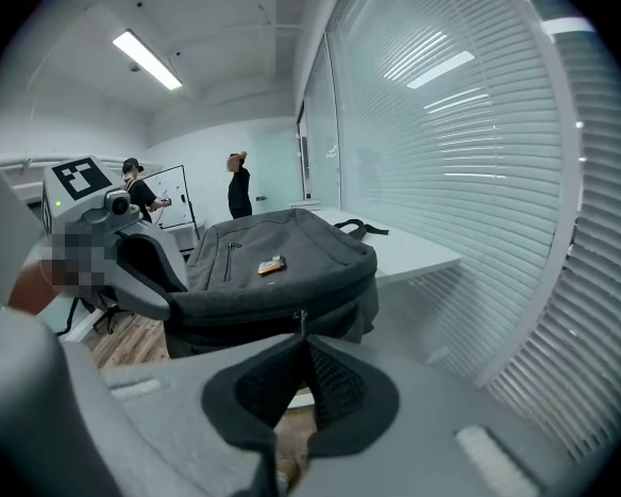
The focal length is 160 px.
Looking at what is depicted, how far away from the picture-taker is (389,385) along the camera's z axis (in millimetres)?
44

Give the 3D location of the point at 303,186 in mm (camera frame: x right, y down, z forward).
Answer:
(-135, -1239, 3122)

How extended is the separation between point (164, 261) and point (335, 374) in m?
0.170

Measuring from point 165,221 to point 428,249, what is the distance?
11.141ft

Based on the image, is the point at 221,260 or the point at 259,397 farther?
the point at 221,260

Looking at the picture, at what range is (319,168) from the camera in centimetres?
168.3

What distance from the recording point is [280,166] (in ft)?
9.642

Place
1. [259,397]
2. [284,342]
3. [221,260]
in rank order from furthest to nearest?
1. [221,260]
2. [284,342]
3. [259,397]

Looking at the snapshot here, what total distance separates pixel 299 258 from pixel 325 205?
142.9 centimetres

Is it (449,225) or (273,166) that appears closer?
(449,225)

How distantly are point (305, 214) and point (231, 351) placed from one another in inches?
17.26

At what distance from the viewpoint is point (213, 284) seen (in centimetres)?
23.1

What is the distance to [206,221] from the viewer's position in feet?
9.860

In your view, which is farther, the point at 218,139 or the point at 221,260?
the point at 218,139

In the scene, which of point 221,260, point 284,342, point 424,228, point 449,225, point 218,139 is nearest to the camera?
point 284,342

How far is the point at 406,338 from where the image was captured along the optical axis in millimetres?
502

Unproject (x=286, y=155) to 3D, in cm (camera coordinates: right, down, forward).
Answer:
(-45.7, -180.8, 289.2)

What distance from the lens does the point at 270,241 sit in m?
0.373

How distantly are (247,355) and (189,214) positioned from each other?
9.893ft

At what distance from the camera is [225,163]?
2.729 metres

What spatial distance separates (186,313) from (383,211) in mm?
784

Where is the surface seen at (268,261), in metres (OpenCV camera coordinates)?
(-0.078, 0.024, 0.292)

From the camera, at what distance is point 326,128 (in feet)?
4.071
